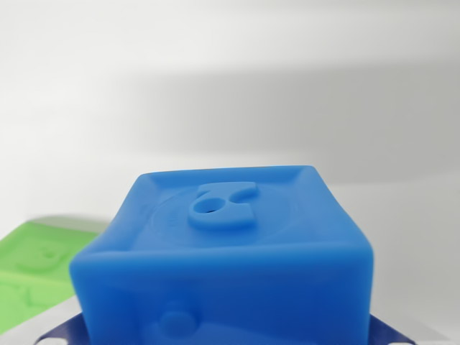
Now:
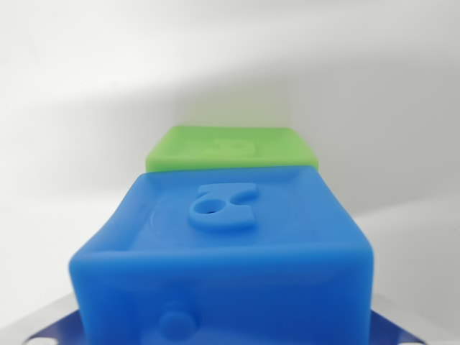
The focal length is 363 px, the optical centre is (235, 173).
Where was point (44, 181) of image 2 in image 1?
out of view
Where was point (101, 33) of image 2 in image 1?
out of view
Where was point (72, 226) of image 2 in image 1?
out of view
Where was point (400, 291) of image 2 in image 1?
out of view
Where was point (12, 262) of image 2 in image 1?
out of view
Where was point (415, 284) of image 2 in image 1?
out of view
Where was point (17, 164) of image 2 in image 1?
out of view
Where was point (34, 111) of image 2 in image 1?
out of view
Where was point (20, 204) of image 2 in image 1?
out of view
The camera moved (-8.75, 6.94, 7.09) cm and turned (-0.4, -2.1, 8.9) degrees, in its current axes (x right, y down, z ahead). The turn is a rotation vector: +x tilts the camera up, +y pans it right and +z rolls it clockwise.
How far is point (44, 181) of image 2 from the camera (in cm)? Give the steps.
In image 1: out of view, so can't triangulate
Depth ≈ 16.9 cm
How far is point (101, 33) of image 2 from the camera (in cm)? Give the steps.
In image 1: out of view, so can't triangulate
Depth ≈ 15.0 cm
